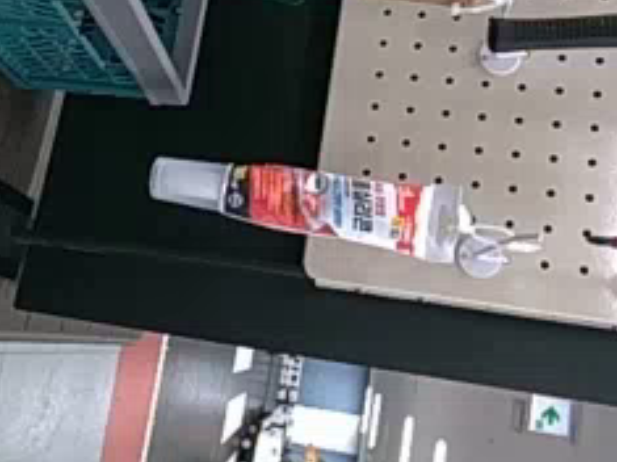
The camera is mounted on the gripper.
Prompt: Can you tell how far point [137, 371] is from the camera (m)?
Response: Roughly 2.252 m.

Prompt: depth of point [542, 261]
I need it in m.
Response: The camera is 0.467 m from point [542, 261].

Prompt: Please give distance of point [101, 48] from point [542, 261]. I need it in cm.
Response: I get 38.1 cm.

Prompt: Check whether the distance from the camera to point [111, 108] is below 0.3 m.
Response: Nope

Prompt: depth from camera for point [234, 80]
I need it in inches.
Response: About 21.0 in from the camera.

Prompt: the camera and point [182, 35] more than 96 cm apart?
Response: Nope

